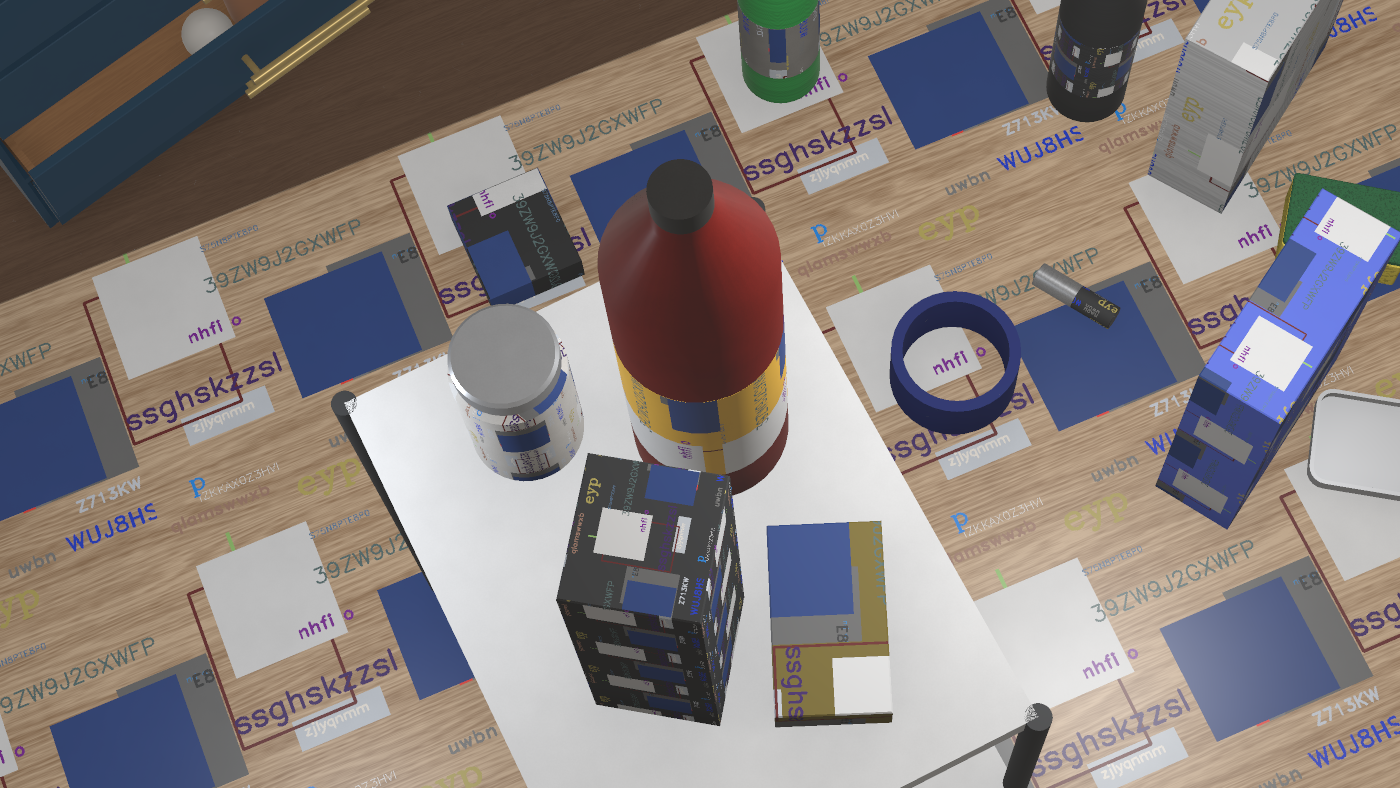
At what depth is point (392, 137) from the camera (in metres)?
2.748

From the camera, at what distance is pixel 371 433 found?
1392 millimetres

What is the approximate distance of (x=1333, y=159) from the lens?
71.91 inches

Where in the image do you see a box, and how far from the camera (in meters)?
[829,624], 1.315 meters

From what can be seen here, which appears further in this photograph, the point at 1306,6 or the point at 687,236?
the point at 1306,6

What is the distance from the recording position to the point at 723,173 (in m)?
1.847

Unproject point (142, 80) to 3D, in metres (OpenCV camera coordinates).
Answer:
(-0.607, -0.341, 2.657)

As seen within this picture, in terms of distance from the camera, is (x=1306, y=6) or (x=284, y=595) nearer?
(x=1306, y=6)

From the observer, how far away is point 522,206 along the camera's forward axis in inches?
71.48

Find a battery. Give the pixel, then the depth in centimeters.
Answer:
(1076, 296), 177.9 centimeters

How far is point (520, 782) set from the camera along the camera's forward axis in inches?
66.56

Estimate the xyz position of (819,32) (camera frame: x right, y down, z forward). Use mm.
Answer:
(89, -269, 1816)

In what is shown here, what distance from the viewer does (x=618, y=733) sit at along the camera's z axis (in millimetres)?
1323

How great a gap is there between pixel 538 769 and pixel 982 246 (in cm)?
65.8

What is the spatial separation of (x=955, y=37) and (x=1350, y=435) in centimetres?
42.7

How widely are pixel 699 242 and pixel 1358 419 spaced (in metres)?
0.799

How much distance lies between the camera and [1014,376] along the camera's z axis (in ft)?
5.666

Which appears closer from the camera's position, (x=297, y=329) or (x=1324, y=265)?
(x=1324, y=265)

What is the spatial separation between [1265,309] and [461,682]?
61.0 cm
